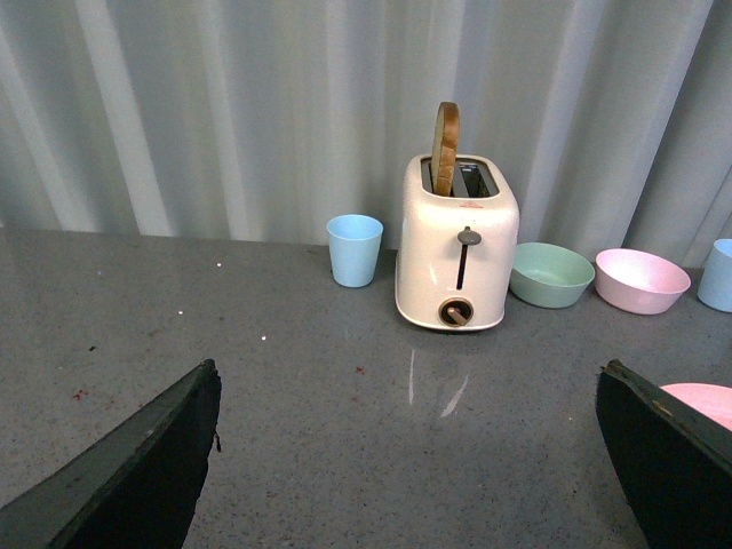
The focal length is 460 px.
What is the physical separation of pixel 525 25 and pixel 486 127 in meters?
0.138

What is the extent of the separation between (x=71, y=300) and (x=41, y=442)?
0.807 ft

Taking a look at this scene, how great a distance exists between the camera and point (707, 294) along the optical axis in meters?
0.632

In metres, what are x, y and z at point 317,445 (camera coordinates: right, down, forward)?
(-0.044, 0.149, 0.413)

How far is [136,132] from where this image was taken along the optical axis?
658 millimetres

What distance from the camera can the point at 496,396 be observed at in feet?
1.550

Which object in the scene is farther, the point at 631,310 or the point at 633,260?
the point at 633,260

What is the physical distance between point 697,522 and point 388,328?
492 mm

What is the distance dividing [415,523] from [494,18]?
58.9cm

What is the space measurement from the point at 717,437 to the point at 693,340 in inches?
23.82

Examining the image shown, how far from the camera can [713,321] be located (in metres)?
0.598

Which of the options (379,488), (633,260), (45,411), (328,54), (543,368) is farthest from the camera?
(633,260)

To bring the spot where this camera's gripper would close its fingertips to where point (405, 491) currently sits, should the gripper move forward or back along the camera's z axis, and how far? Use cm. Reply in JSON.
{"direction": "forward", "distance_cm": 27.5}

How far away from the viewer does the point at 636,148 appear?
604 millimetres

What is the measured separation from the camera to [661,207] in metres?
0.675

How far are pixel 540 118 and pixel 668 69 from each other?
15.0 cm

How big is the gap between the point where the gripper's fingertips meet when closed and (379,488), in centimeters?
31.4

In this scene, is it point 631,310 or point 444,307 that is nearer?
point 444,307

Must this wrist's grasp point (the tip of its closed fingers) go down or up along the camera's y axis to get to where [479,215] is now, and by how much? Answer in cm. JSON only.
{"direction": "up", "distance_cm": 9.0}

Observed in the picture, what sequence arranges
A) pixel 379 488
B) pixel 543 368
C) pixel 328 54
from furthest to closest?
1. pixel 328 54
2. pixel 543 368
3. pixel 379 488

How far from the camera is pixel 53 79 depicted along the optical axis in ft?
2.147

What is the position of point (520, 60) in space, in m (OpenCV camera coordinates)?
(0.208, -0.296, 0.607)

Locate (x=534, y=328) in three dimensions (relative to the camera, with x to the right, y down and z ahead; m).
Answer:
(0.213, 0.060, 0.573)

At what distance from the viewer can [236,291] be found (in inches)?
24.72

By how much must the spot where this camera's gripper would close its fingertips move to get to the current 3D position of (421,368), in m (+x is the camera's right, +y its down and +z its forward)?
(0.053, 0.076, 0.403)

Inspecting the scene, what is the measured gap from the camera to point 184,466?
0.083 meters

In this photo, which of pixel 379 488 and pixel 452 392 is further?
pixel 452 392
